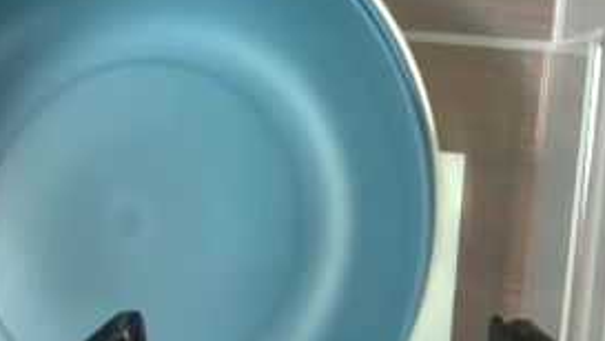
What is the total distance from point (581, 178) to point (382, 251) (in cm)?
7.9

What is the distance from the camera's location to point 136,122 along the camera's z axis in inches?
10.58

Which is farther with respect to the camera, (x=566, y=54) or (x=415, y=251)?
(x=566, y=54)

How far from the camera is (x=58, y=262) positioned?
0.893 ft

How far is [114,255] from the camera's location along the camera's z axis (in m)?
0.27

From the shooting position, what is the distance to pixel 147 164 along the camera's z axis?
268 mm

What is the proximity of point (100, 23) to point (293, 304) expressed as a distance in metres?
0.12

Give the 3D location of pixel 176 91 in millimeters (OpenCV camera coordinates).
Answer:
(-46, -29, 264)

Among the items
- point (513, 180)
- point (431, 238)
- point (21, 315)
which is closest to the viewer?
point (431, 238)

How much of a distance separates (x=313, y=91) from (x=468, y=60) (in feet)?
0.19

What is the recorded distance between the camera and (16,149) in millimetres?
271

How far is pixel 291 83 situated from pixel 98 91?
0.250 ft

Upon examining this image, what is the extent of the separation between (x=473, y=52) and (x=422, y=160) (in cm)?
7.7

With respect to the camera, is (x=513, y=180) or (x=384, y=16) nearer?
(x=384, y=16)

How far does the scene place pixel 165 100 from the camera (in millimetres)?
266

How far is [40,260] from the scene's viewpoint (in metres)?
0.27

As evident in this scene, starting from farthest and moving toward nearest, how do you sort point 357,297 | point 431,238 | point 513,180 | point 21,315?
point 21,315
point 513,180
point 357,297
point 431,238

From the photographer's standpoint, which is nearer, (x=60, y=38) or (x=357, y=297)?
(x=357, y=297)

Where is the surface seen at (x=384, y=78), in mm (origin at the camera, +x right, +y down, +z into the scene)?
(24, -27, 207)

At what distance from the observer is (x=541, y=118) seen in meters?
0.25

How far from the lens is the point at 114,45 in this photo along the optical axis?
267 millimetres

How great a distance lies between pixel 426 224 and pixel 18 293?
6.32 inches

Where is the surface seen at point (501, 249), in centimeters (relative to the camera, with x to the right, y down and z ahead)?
(7.0, 2.7, 25.3)
